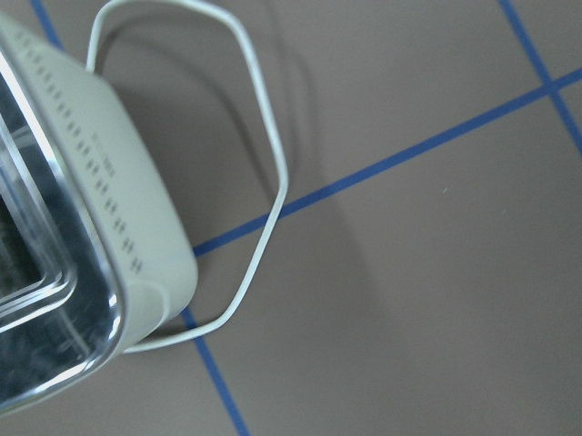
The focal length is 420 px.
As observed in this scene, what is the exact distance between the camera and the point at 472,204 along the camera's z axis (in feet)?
1.284

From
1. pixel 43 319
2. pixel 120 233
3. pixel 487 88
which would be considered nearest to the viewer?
pixel 43 319

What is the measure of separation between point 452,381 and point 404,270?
111 millimetres

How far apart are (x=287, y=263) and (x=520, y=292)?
8.51 inches

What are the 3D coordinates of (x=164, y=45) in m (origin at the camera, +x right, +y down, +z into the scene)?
(-0.122, -0.168, 0.406)

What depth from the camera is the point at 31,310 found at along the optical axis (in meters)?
0.218

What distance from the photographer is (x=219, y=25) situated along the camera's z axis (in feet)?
1.323

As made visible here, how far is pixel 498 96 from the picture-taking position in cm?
39.1

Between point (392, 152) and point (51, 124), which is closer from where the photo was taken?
point (51, 124)

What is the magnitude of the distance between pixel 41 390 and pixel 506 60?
17.42 inches

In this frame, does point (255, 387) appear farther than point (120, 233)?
Yes

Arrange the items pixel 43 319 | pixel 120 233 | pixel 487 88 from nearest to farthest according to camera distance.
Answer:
pixel 43 319, pixel 120 233, pixel 487 88

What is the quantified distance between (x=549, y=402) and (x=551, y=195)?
19.1 centimetres

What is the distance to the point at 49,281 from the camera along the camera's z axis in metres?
0.219

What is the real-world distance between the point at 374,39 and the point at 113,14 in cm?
25.3

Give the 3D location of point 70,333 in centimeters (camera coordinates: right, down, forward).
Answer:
(-11.4, 5.9, 21.8)

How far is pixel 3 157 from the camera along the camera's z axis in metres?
0.221

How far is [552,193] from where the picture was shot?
1.273ft

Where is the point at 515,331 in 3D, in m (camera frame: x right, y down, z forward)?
(0.206, 0.104, 0.388)

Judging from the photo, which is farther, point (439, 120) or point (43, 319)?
point (439, 120)

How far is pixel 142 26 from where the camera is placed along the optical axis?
0.407 metres

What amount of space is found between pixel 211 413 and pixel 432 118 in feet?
1.139

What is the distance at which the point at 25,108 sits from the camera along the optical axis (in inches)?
8.79
